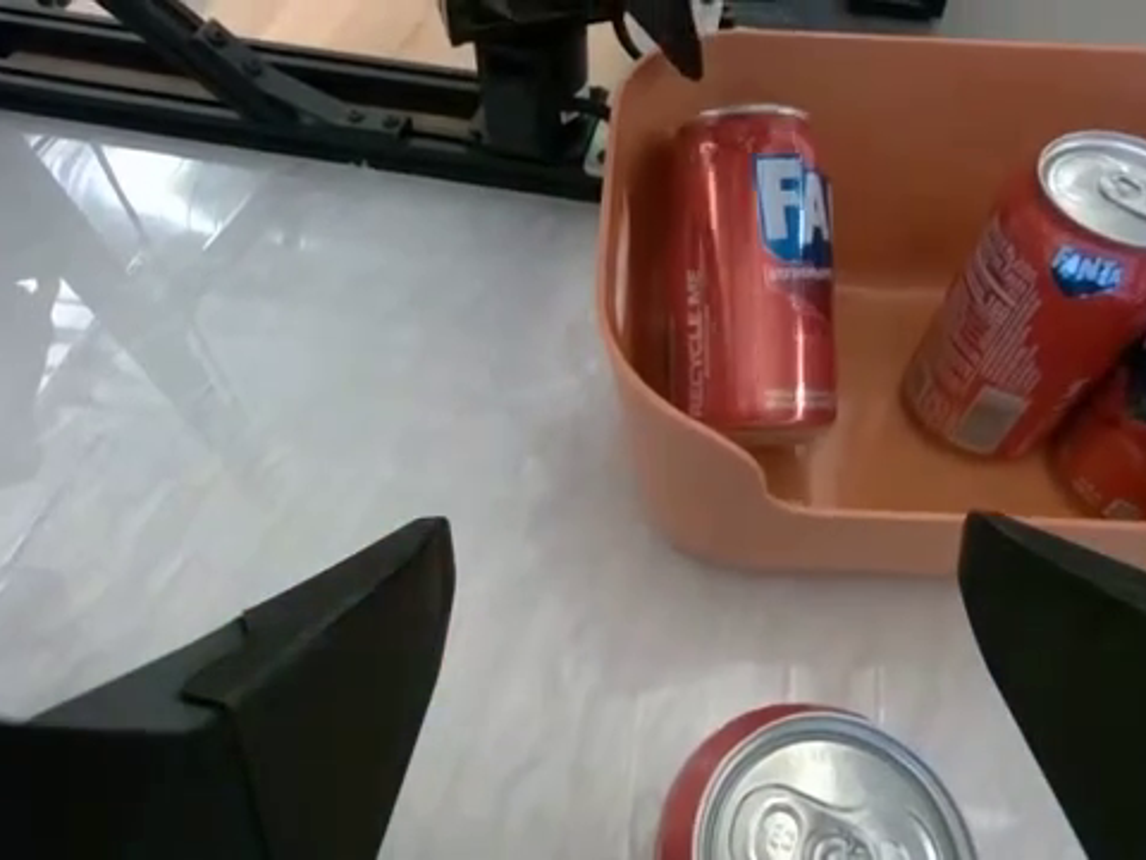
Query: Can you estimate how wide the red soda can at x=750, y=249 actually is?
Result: Looks like 6.0 centimeters.
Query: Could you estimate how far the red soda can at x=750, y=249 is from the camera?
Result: It's 27.6 centimeters away.
